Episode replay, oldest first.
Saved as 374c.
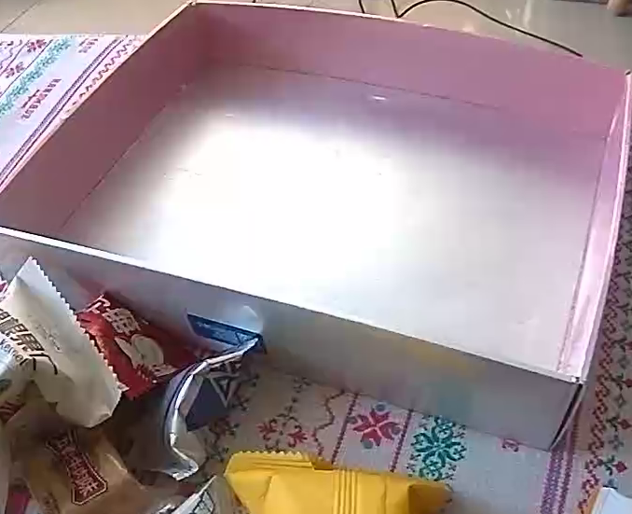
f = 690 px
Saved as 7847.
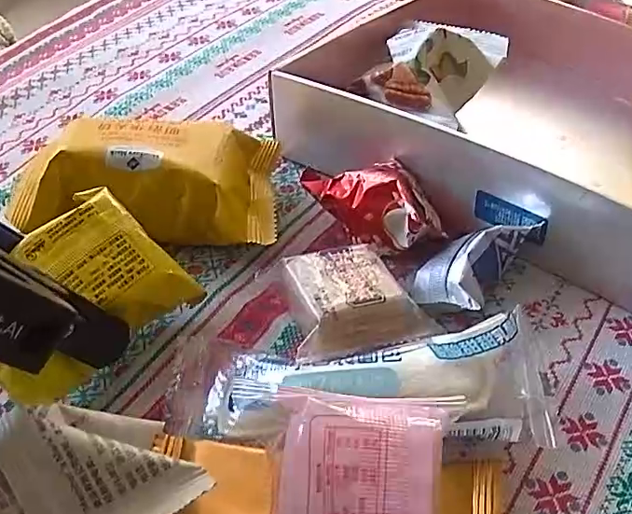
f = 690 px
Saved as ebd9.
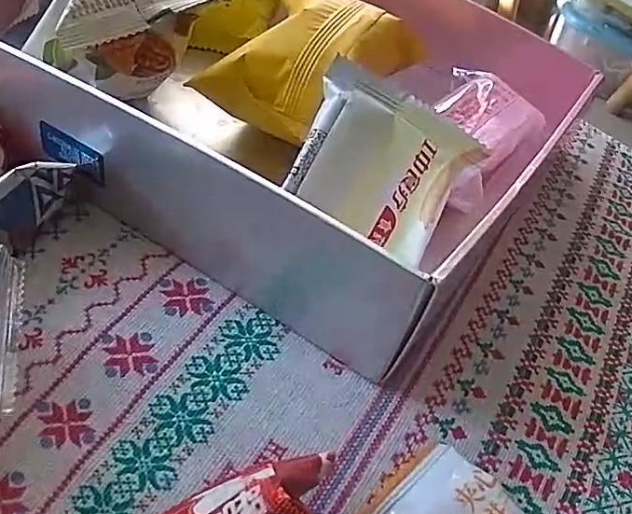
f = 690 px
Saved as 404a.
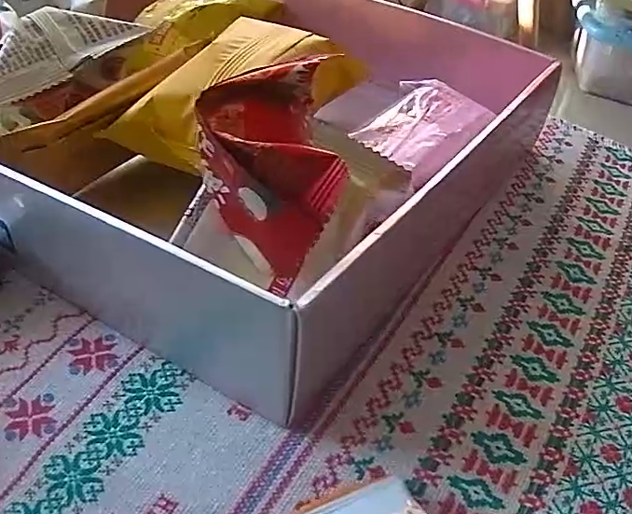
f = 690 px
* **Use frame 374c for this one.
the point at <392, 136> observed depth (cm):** 35.0
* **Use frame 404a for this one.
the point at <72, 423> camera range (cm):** 18.1
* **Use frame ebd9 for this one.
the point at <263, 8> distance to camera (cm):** 30.9
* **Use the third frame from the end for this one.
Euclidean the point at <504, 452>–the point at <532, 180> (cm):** 10.5
